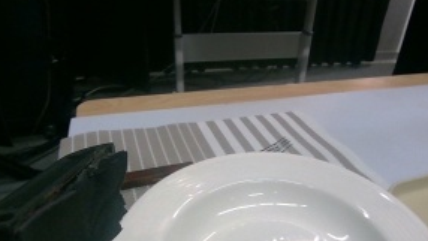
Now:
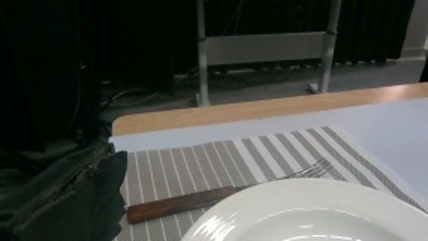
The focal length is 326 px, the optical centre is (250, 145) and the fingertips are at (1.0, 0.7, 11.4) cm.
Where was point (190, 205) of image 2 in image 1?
[148, 179]
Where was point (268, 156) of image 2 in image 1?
[230, 136]
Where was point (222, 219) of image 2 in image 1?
[175, 187]
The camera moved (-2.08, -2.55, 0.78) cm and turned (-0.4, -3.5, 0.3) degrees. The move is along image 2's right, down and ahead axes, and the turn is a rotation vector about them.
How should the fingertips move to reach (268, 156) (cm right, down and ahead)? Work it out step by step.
Same point in image 1: (230, 136)
Lens distortion: small
Corrected for the turn = (230, 136) rotated by (0.4, 3.5, -0.3) degrees = (250, 134)
Disparity in y = 134 - 156 = -22 px
Pixels from centre = 134 - 145 = -11 px
Depth = (focal length × move down - pixels from centre × move ahead) / disparity = (326 × (-2.55) - (-11) × 0.78) / (-22) = (-831.3 - (-8.58)) / (-22) = -822.72 / (-22) = 37.4 cm
Right of the camera = (x - centre x) × depth / focal length = (268 - 250) × 37.4 / 326 = 2.1 cm
Down from the camera = (y - centre y) × depth / focal length = (156 - 145) × 37.4 / 326 = 1.3 cm
Offset = (right, down, depth) - fingertips = (2.1, 1.3, 37.4) - (1.0, 0.7, 11.4) = (1.1, 0.6, 26.0) cm
Between the fingers? no
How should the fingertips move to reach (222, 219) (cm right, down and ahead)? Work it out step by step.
Same point in image 1: (175, 187)
Lens distortion: small
Corrected for the turn = (175, 187) rotated by (0.4, 3.5, -0.3) degrees = (196, 185)
Disparity in y = 185 - 219 = -34 px
Pixels from centre = 185 - 145 = 40 px
Depth = (focal length × move down - pixels from centre × move ahead) / disparity = (326 × (-2.55) - 40 × 0.78) / (-34) = (-831.3 - 31.2) / (-34) = -862.5 / (-34) = 25.4 cm
Right of the camera = (x - centre x) × depth / focal length = (222 - 250) × 25.4 / 326 = -2.2 cm
Down from the camera = (y - centre y) × depth / focal length = (219 - 145) × 25.4 / 326 = 5.8 cm
Offset = (right, down, depth) - fingertips = (-2.2, 5.8, 25.4) - (1.0, 0.7, 11.4) = (-3.2, 5.1, 14.0) cm
Between the fingers? no
